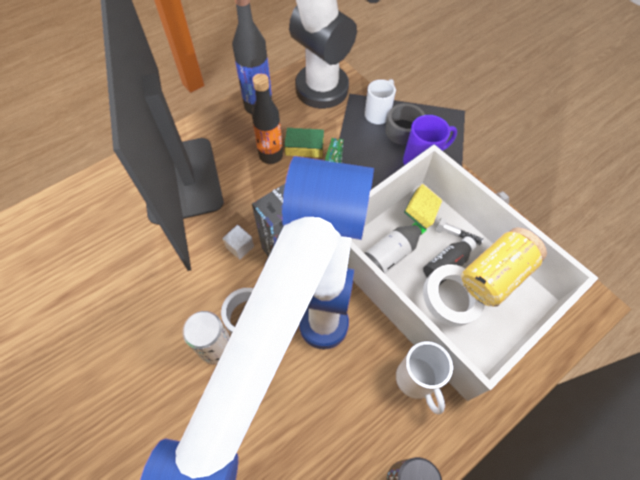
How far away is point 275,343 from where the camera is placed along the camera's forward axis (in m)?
0.425

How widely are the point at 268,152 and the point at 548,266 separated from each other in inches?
25.20

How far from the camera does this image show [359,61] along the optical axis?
2314mm

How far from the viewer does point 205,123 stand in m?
1.120

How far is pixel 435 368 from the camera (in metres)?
0.812

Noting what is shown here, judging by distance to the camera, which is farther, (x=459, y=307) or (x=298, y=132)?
(x=298, y=132)

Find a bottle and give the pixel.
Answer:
(451, 256)

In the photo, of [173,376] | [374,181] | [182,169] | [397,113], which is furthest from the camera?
[397,113]

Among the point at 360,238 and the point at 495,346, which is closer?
the point at 360,238

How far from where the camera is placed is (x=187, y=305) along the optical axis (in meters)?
0.888

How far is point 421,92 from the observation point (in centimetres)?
221.0

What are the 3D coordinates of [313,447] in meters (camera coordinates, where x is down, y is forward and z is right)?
(0.361, 0.767, -0.011)

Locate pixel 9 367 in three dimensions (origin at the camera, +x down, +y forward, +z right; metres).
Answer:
(0.239, 0.827, -0.582)

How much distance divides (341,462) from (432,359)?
9.42 inches

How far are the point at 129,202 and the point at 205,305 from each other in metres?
0.319

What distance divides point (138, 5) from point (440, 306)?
2577 mm

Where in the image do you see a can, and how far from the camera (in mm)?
[206,336], 734 mm

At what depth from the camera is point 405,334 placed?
856 mm

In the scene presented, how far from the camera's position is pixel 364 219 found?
41.1cm
